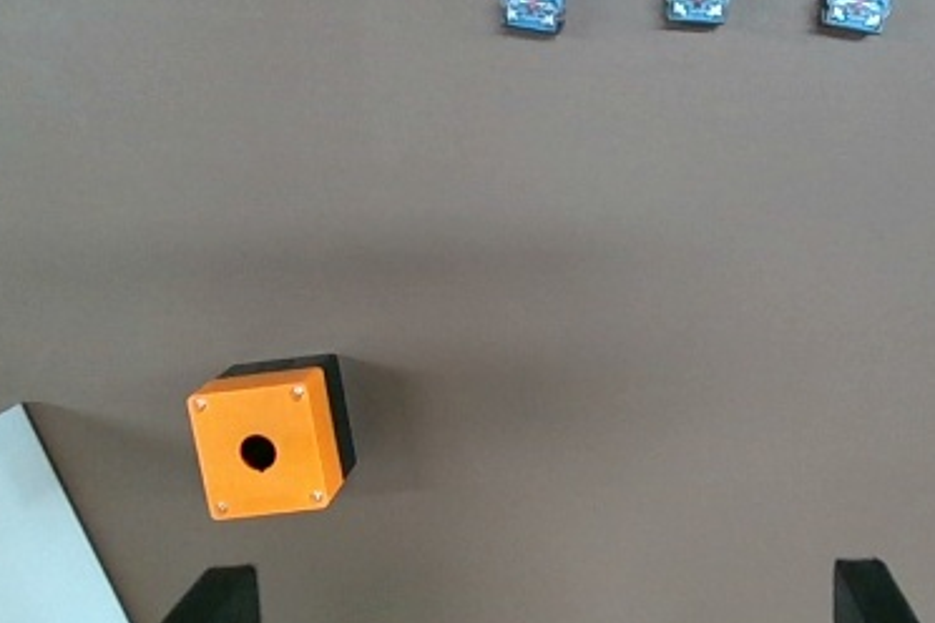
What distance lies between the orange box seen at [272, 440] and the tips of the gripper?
roughly 17.6 inches
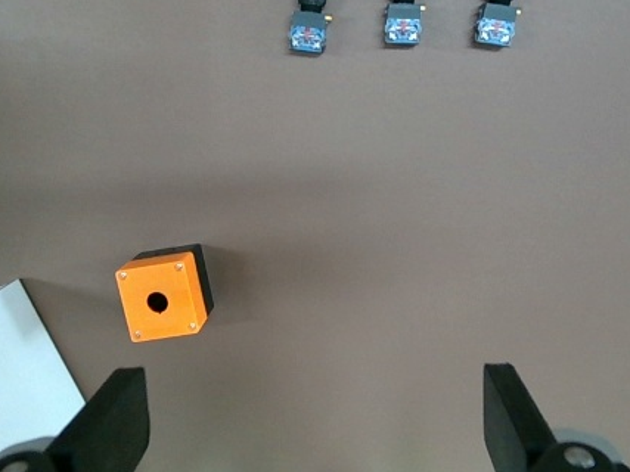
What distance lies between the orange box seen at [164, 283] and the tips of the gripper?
roughly 17.6 inches
